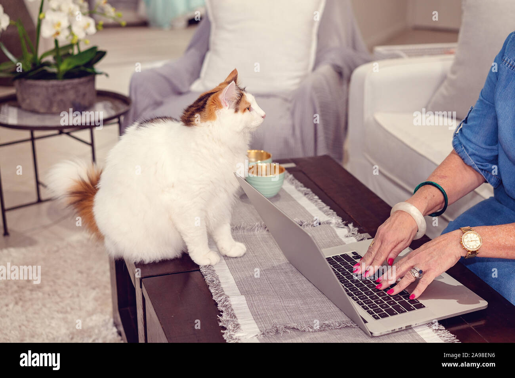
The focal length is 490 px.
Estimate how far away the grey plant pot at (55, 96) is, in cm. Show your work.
Endpoints: (16, 97), (96, 93)
Physical size ≈ 32.4 cm
Size in pixels = √((96 − 16)² + (97 − 93)²) = 80 px
Depth = focal length × physical size ÷ size in pixels = 490 × 32.4 ÷ 80 = 198.4 cm
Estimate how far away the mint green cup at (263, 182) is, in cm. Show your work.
Endpoints: (245, 178), (284, 178)
Physical size ≈ 10.3 cm
Size in pixels = 284 − 245 = 39 px
Depth = focal length × physical size ÷ size in pixels = 490 × 10.3 ÷ 39 = 129.4 cm
